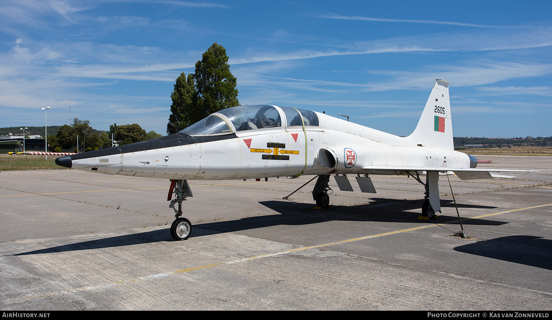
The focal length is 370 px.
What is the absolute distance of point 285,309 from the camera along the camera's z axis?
3.82m

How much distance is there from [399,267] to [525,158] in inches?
2585

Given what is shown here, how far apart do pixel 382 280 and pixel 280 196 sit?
387 inches

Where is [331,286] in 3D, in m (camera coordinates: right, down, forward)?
(0.69, 1.57, 4.55)

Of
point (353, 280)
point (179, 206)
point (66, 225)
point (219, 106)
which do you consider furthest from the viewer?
point (219, 106)

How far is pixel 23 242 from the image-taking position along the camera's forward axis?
7098 mm

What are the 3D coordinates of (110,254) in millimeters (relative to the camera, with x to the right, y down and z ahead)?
(-2784, 1587, 6152)

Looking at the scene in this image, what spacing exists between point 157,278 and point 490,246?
5749 millimetres

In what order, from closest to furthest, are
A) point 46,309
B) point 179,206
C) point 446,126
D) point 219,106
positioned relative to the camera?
point 46,309 < point 179,206 < point 446,126 < point 219,106

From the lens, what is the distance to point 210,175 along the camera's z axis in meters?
7.05

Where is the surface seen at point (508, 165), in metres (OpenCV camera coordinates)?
(22.88, 0.54, 36.12)

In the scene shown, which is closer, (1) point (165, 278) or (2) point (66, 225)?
(1) point (165, 278)

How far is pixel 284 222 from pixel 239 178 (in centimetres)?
209

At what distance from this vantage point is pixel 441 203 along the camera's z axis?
42.5 feet

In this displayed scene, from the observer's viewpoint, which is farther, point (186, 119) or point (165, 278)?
point (186, 119)

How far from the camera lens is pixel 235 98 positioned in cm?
3412

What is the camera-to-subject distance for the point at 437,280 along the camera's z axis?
481 cm

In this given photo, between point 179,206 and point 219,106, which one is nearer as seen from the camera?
point 179,206

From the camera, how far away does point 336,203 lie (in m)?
12.8

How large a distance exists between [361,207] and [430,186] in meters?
2.74

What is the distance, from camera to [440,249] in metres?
6.47

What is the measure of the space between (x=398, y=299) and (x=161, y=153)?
14.4 feet

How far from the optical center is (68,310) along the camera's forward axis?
3832 mm
